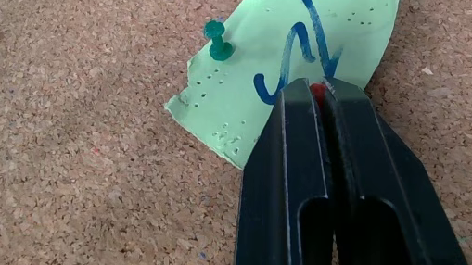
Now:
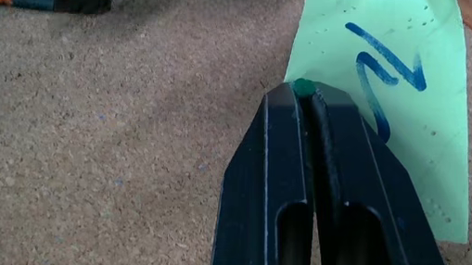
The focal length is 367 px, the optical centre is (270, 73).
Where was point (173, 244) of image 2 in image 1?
out of view
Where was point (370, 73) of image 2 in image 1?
moved
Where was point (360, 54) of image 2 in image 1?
moved
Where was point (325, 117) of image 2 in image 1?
on the gripper
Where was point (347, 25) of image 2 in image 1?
moved
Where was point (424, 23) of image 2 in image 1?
moved
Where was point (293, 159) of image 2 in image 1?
on the gripper
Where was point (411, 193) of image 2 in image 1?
on the gripper
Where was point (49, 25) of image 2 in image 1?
out of view
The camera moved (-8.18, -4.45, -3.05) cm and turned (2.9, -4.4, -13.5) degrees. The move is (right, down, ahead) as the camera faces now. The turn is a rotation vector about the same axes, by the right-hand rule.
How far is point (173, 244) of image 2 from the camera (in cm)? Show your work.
Same point in image 1: out of view, so can't triangulate
Depth by eye ~ 13.8 cm
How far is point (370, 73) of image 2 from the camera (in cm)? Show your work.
Same point in image 1: it moved, so can't triangulate
Depth by eye ~ 10.8 cm
